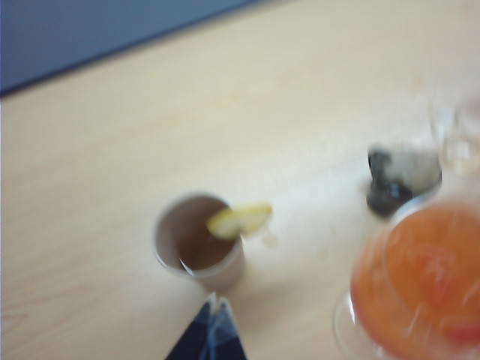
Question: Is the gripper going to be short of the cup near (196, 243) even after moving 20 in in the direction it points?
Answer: No.

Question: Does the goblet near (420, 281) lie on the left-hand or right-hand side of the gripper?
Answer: I'm going with right.

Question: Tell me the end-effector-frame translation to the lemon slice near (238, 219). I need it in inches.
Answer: You'd move 0.1 in right, 2.9 in down and 5.9 in forward.

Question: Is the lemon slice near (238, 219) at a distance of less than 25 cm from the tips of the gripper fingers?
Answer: Yes.

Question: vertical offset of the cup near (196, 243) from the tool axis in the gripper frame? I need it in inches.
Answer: For the arm to point straight at the cup near (196, 243), its up/down shift in the gripper's frame is 5.7 in down.

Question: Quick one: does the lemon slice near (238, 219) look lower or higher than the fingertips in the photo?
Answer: In the photo, the lemon slice near (238, 219) appears higher than the fingertips.

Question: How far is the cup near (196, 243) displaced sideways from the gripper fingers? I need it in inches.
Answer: 1.7 in left, roughly.

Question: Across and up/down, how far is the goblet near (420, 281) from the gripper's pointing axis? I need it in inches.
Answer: To center the goblet near (420, 281) on the tool axis, the gripper moves 3.3 in right and 1.1 in down.

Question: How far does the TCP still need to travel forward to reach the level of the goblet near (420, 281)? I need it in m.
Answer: 0.043 m in the pointing direction.

